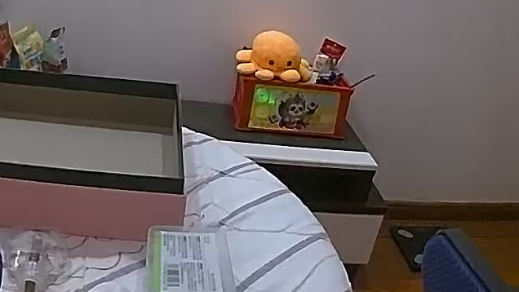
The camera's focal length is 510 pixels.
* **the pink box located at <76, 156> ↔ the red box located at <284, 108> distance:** 97.5 centimeters
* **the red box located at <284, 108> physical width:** 15.1 centimeters
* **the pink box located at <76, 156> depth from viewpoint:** 51.3 centimeters
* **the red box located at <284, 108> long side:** 33.4 centimeters
